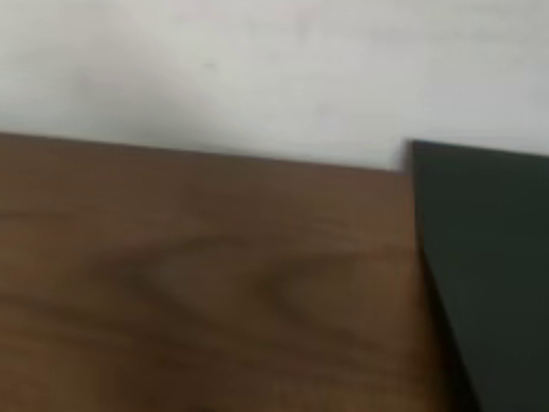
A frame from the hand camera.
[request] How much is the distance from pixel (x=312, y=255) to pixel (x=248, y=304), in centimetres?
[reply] About 5.6 centimetres
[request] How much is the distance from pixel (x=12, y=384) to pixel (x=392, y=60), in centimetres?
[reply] About 31.1 centimetres
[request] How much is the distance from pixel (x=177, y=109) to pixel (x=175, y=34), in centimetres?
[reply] About 6.7 centimetres
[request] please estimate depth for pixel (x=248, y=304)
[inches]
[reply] About 18.6 inches
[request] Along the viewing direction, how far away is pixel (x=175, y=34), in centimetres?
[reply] About 49.3 centimetres
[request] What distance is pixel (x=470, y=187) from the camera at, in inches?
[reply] About 21.5 inches
